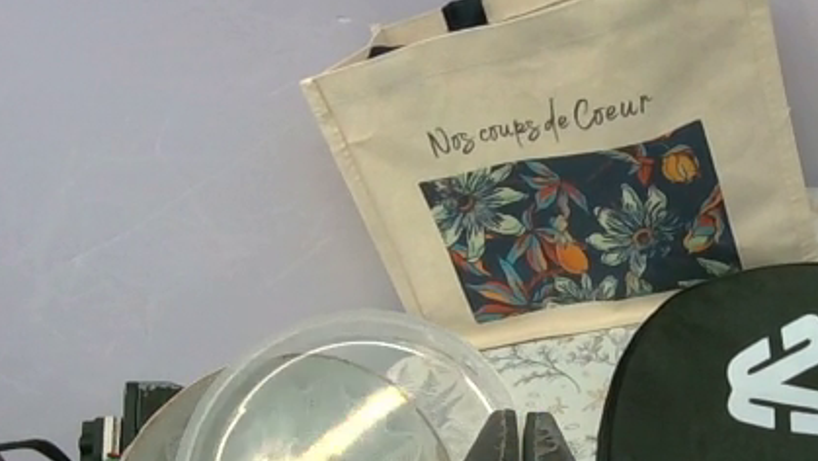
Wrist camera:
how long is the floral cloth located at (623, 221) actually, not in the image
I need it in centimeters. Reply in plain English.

close to 22.4 centimetres

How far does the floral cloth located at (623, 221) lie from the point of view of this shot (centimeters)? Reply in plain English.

I'd say 57.0 centimetres.

